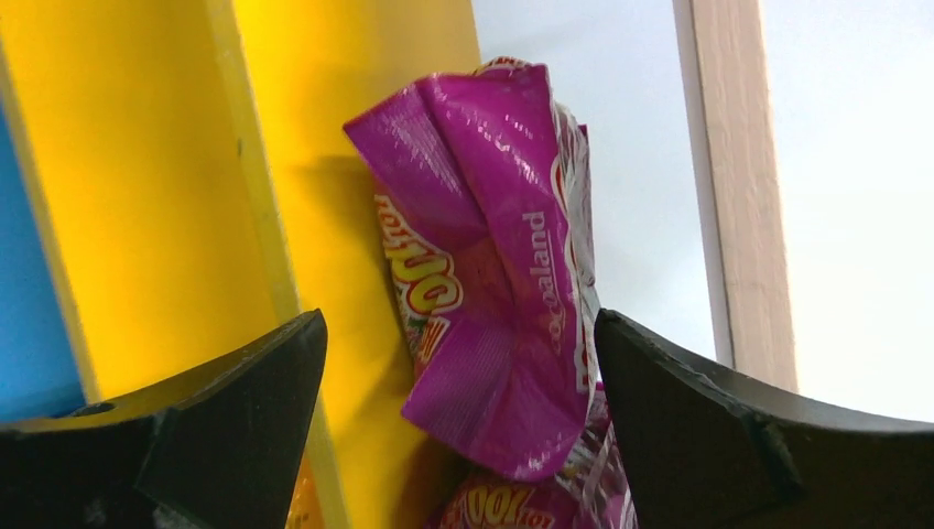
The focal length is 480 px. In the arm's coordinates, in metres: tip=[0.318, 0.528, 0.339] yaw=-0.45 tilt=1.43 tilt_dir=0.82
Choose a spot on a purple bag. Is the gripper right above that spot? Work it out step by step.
Purple bag: at (486, 277)
Where the gripper would land: (459, 319)
Gap right in the picture ≈ 0.006 m
Gap up in the picture ≈ 0.015 m
Picture right, in the arm's axes = (cos(yaw), sin(yaw)) = (cos(-0.45), sin(-0.45)) = (0.900, -0.435)
Picture up, in the arm's axes = (-sin(yaw), cos(yaw)) = (0.435, 0.900)
Move = gap right · picture right + gap up · picture up = 0.006 · (0.900, -0.435) + 0.015 · (0.435, 0.900) = (0.012, 0.011) m
Target = tip + move = (0.318, 0.528) + (0.012, 0.011) = (0.330, 0.539) m
Distance to move = √(0.012² + 0.011²) = 0.016 m
Lined up (within 0.02 m)? 0.016 < 0.02, so yes
